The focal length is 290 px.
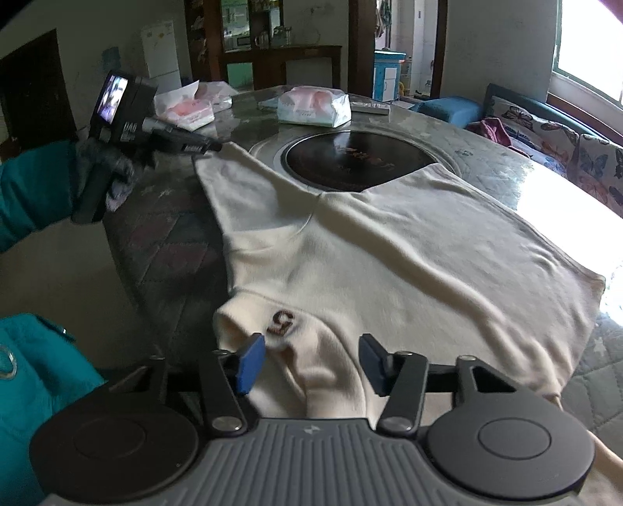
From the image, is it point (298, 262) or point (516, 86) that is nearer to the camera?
point (298, 262)

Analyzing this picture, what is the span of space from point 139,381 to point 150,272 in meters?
0.204

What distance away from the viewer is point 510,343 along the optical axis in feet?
0.577

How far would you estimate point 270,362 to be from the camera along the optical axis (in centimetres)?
17.5

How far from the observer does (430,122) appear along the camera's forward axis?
1.825 ft

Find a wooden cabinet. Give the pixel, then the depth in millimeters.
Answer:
(272,51), 1898 millimeters

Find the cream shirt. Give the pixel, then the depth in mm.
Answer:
[389,249], 247 mm

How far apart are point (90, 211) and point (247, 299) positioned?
227mm

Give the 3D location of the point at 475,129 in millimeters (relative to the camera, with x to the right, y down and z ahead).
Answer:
(876, -764, 1245)

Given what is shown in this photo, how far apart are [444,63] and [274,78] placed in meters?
1.698

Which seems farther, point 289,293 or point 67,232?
point 67,232

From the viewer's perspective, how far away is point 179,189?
351 millimetres

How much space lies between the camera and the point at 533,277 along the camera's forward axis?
0.722ft

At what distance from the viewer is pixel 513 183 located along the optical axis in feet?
1.200

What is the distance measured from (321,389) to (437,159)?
40.3 centimetres

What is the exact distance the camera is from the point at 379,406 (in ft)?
0.512

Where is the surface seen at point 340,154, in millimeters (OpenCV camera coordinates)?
(43, -179, 416)

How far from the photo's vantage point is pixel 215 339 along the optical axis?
195mm

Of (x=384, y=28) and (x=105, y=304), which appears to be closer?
(x=105, y=304)
